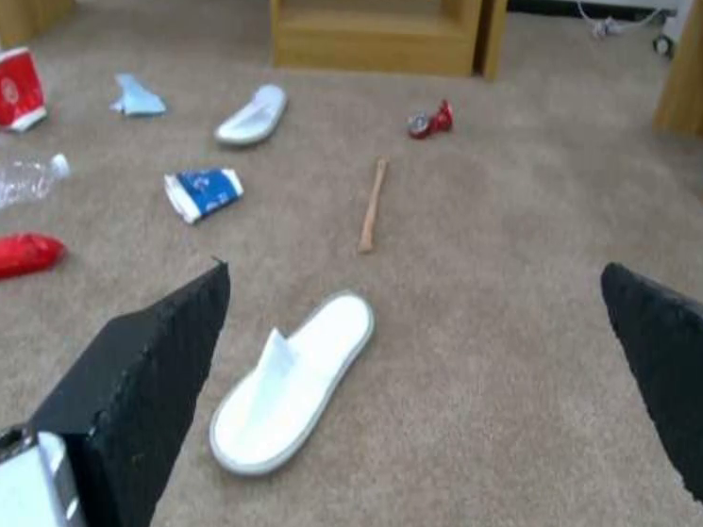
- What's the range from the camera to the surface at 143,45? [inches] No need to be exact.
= 52
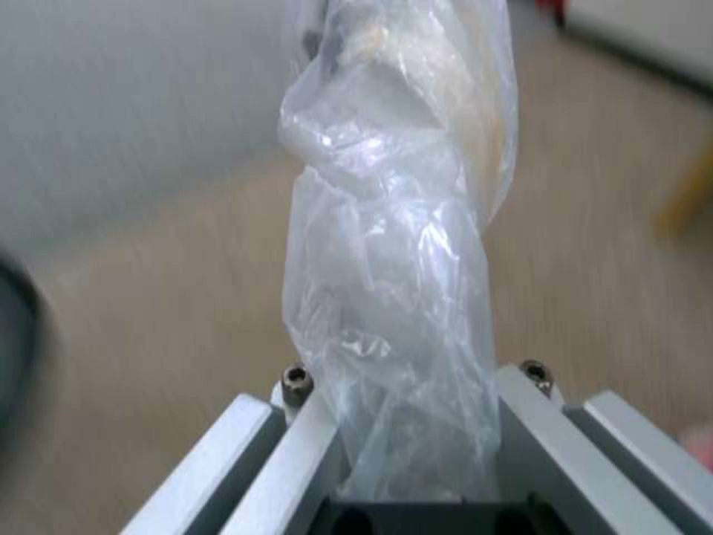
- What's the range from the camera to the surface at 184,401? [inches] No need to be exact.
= 16
